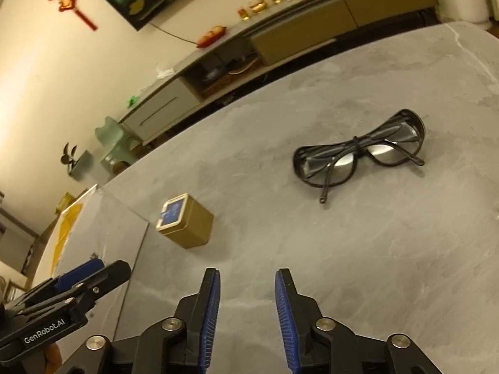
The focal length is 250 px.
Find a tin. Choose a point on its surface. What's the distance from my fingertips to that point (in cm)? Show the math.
Where the fingertips would meet: at (245, 279), depth ≈ 12.9 cm
Tin: at (186, 222), depth ≈ 30.6 cm
Forward = object depth − fingertip depth = 30.6 − 12.9 = 17.7 cm
Right of the fingertips ≈ -7.2 cm
Down from the fingertips ≈ -2.1 cm
Total distance = √(forward² + right² + down²) = √(17.7² + (-7.2)² + (-2.1)²) = 19.2 cm
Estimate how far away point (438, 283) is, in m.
0.148
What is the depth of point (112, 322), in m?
0.322
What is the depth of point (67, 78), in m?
1.579
